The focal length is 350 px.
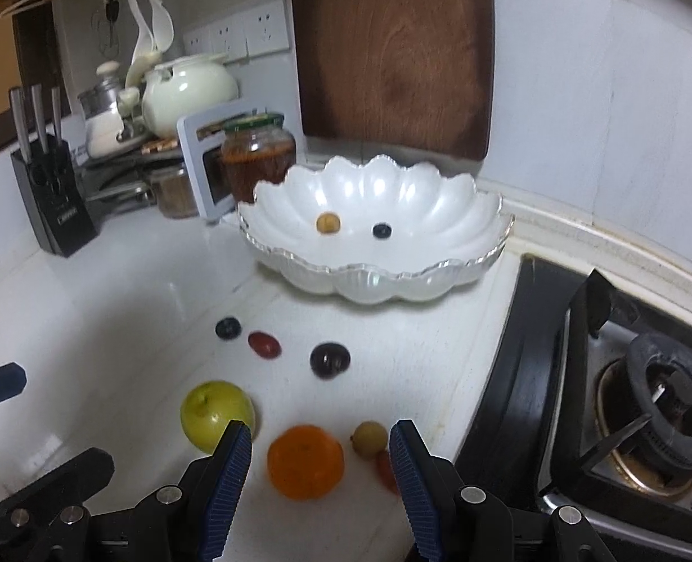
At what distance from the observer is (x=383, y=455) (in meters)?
0.188

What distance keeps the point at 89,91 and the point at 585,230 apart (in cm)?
82.1

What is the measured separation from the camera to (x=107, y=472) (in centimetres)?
9.5

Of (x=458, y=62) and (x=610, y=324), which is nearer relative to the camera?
(x=610, y=324)

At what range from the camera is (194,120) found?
39.5 cm

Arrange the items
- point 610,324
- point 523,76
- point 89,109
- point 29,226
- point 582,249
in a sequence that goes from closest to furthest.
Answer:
1. point 610,324
2. point 523,76
3. point 582,249
4. point 89,109
5. point 29,226

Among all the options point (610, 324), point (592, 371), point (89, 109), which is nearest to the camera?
point (592, 371)

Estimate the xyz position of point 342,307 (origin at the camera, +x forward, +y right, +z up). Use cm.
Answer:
(31.9, -0.3, -2.4)

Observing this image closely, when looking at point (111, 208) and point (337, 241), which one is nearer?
point (337, 241)

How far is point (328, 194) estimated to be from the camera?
1.491 feet

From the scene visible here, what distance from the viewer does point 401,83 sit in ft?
1.254

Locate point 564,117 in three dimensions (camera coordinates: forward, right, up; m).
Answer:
(0.323, 0.261, 0.206)

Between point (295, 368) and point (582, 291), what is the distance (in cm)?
25.7

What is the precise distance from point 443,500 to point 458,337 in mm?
223

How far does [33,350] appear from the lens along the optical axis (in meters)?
0.285

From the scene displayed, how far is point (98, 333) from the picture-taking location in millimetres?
304

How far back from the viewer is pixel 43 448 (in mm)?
186

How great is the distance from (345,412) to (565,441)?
14.8 centimetres

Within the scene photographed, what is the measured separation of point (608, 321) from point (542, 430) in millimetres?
151

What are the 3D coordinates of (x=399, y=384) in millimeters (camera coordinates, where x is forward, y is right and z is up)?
(245, 40, -75)

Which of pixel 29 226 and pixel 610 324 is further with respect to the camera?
pixel 29 226

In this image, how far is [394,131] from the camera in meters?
0.426

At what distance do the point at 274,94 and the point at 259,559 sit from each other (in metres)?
0.601
